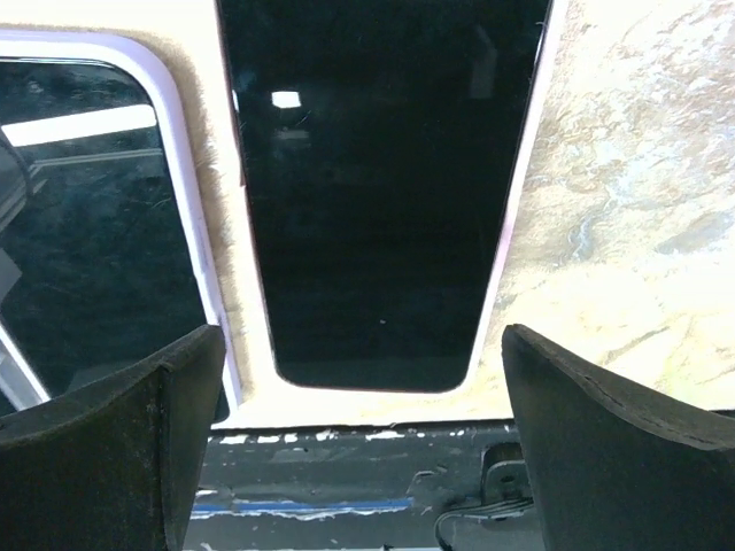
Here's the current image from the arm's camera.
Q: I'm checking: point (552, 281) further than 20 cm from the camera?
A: no
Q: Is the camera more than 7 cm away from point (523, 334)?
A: yes
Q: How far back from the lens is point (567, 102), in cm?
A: roughly 12.8 cm
